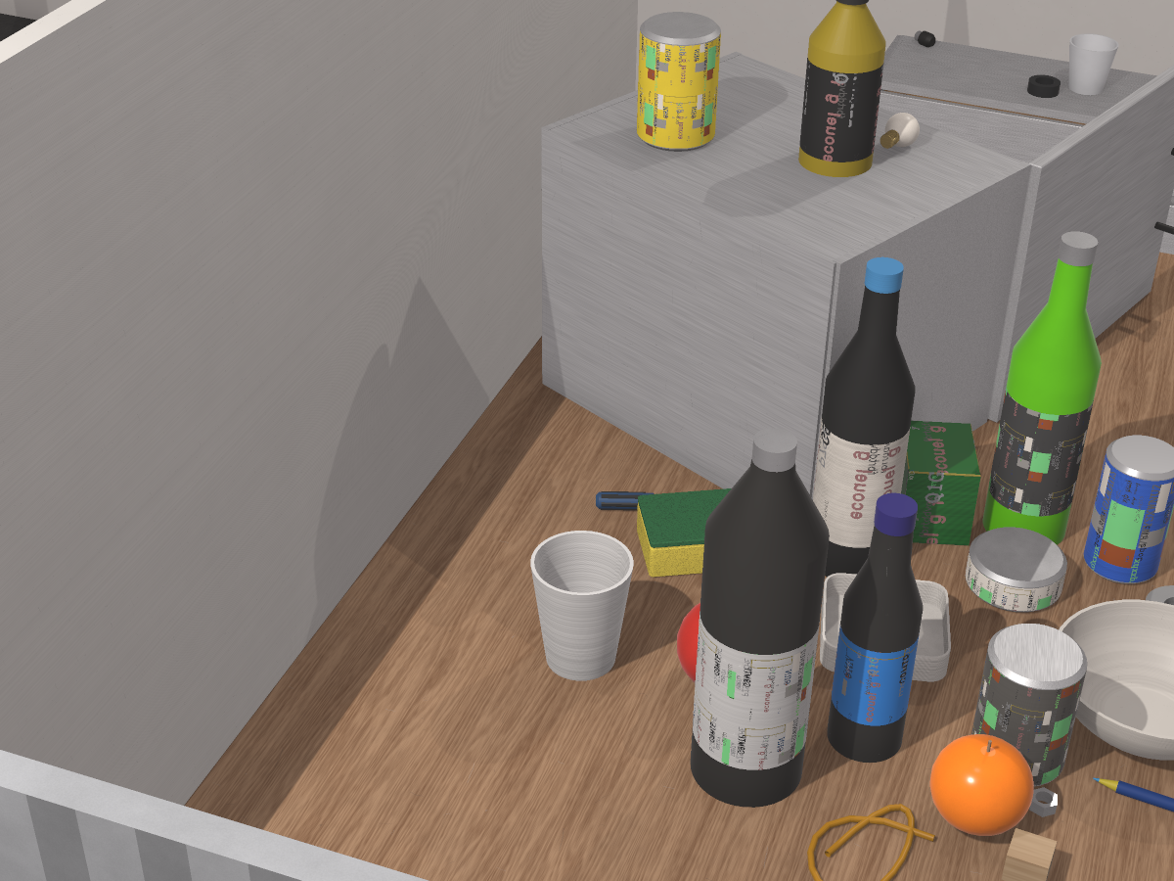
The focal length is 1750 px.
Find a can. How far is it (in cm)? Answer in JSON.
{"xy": [1032, 694], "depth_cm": 130.0}
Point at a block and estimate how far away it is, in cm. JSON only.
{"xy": [1028, 857], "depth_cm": 126.6}
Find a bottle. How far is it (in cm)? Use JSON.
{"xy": [758, 630], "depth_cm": 123.7}
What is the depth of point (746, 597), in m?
1.223
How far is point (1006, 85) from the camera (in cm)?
294.4
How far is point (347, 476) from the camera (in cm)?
162.6
